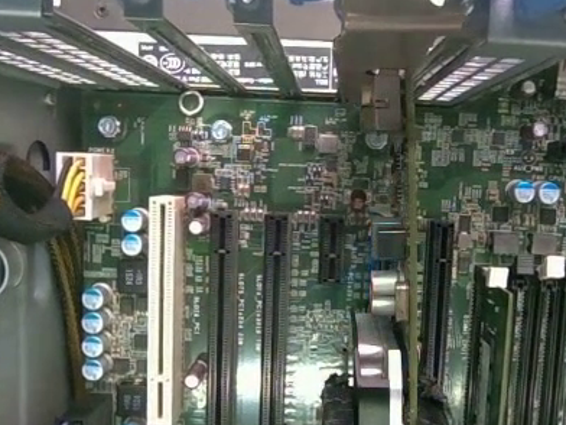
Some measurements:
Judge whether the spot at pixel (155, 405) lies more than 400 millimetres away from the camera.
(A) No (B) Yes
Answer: (A)
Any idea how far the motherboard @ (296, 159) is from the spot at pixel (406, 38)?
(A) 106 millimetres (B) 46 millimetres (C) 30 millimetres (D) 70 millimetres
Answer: (A)
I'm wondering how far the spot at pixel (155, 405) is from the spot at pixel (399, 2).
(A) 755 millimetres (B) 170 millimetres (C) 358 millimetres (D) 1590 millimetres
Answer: (B)
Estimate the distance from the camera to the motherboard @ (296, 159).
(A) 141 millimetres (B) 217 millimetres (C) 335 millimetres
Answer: (B)
